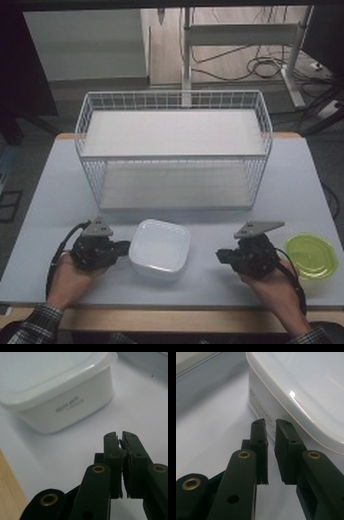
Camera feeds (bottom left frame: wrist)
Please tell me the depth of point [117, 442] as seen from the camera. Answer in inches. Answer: ~3.8 inches
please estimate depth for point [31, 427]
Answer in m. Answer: ~0.205 metres
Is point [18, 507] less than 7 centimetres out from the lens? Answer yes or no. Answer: No
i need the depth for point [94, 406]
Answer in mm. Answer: ~178 millimetres
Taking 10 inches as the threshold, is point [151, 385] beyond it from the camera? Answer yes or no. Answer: No
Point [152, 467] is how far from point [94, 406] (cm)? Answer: ~12.3 centimetres
